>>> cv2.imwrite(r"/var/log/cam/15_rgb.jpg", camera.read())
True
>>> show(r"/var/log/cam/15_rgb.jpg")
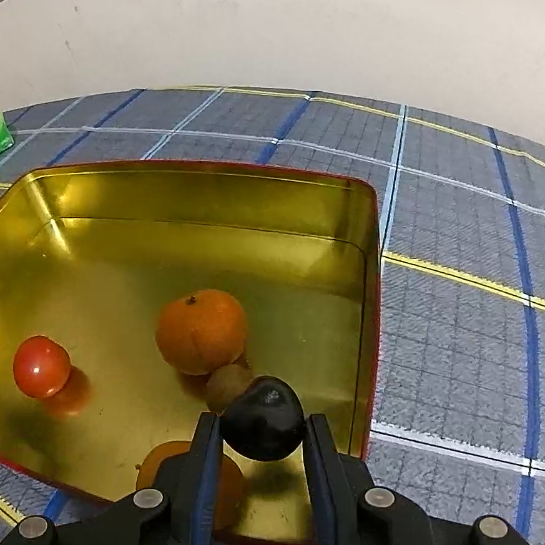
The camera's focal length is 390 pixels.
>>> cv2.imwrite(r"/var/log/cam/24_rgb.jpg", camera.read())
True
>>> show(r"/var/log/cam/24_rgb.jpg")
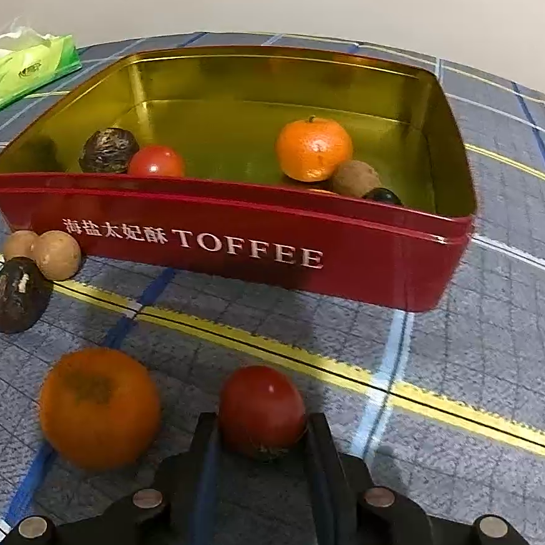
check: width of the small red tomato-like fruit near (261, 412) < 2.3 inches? yes
